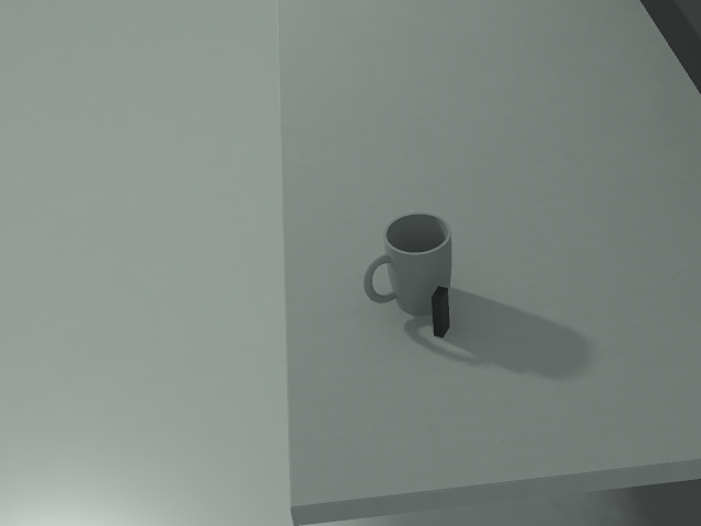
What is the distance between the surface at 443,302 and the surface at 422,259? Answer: 5.2 centimetres
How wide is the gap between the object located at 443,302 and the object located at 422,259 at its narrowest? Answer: 1.4 centimetres
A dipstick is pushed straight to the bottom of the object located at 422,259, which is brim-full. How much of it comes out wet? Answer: 8.9 centimetres
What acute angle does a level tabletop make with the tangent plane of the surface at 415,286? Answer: 87°
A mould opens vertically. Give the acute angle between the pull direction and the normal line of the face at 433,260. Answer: 90°
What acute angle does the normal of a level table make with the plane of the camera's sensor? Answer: 40°
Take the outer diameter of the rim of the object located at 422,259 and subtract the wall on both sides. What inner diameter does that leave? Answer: 6.7 centimetres
